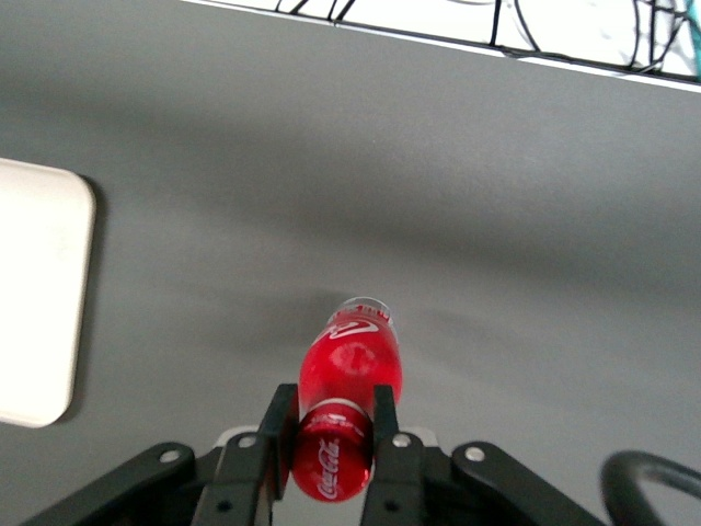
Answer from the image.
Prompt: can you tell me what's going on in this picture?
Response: a black robot gripper is around a small red coca-cola bottle on a plain grey surface, with part of a white rounded object off to the left.

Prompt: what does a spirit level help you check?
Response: it shows whether a surface is perfectly horizontal or vertical.

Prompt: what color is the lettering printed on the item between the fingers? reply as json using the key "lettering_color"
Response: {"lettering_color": "white"}

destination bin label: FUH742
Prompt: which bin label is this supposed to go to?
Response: bin FUH742

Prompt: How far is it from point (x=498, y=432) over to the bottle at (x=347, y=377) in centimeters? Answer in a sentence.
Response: distance from point (x=498, y=432) to the bottle at (x=347, y=377) is roughly 31.1cm

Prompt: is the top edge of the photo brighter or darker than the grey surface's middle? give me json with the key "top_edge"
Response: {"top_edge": "brighter"}

